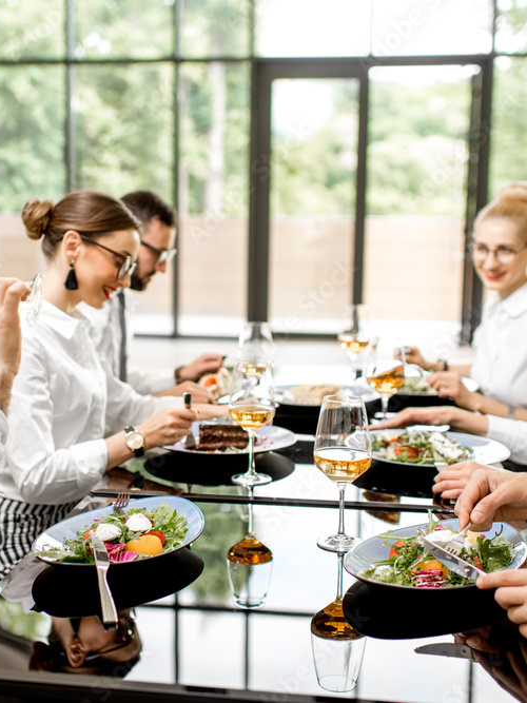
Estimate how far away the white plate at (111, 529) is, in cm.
146.6
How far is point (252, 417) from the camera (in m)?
1.812
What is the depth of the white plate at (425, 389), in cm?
295.9
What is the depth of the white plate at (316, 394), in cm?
270.2
